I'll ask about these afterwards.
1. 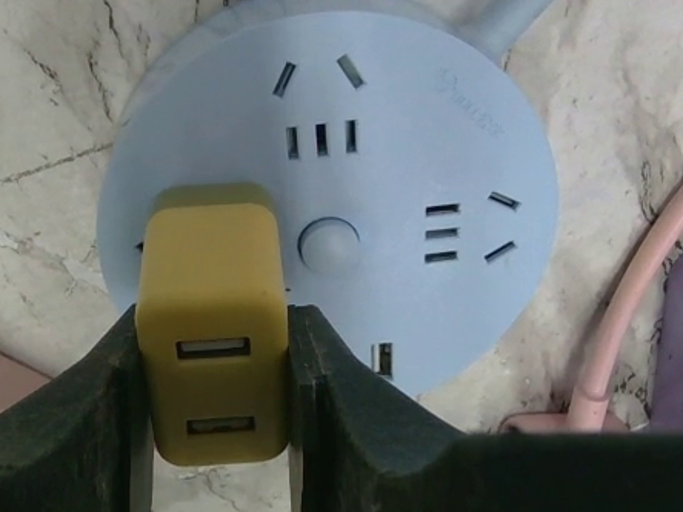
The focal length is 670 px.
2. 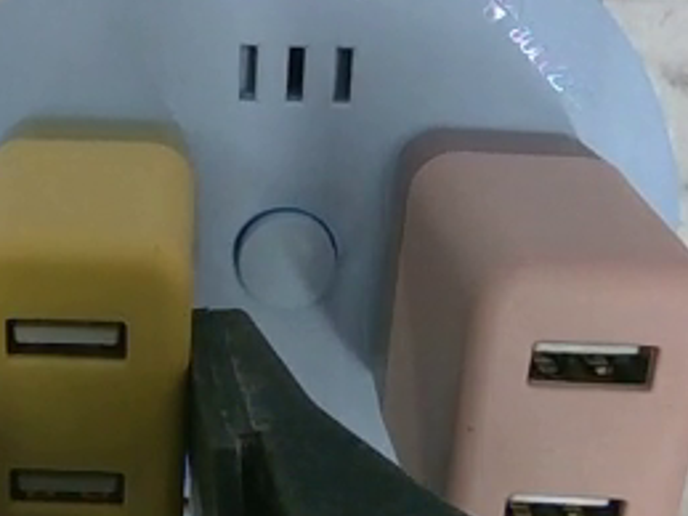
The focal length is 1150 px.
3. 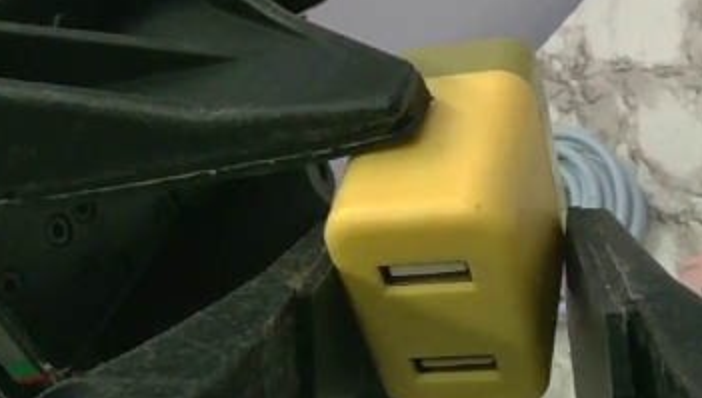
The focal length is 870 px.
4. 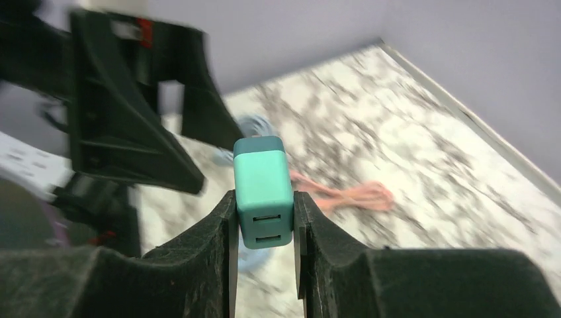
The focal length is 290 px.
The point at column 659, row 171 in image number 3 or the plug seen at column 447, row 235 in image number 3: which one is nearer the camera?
The plug seen at column 447, row 235 in image number 3

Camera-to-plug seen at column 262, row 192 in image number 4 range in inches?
5.0 inches

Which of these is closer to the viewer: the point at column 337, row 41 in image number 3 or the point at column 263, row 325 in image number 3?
The point at column 263, row 325 in image number 3

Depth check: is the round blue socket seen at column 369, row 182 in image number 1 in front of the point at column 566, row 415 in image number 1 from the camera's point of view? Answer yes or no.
Yes

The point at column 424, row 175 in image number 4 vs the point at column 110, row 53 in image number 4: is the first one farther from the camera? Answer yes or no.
Yes

